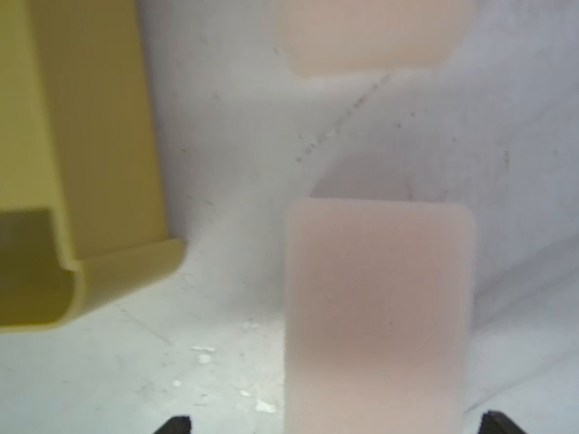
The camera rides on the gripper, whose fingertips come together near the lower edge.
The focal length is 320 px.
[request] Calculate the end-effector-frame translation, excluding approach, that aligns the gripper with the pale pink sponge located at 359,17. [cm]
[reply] right: 1.0, up: 10.8
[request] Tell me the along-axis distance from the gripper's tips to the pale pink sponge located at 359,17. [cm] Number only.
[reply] 10.2
